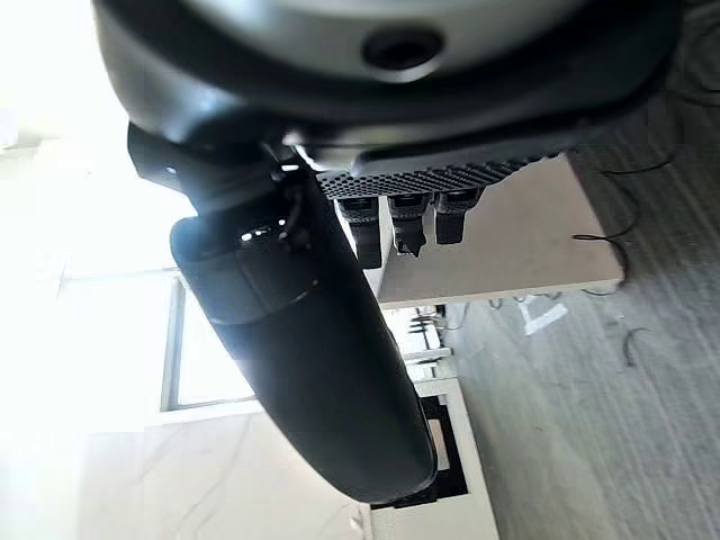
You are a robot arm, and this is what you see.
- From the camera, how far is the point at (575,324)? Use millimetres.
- ~1071 mm
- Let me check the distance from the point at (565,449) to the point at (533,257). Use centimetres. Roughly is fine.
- ~76 cm
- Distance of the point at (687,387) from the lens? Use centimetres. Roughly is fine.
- ~74 cm
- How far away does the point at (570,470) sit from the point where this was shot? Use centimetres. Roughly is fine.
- ~115 cm
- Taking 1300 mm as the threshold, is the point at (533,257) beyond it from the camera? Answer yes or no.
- No
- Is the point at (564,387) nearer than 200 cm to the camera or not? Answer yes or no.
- Yes
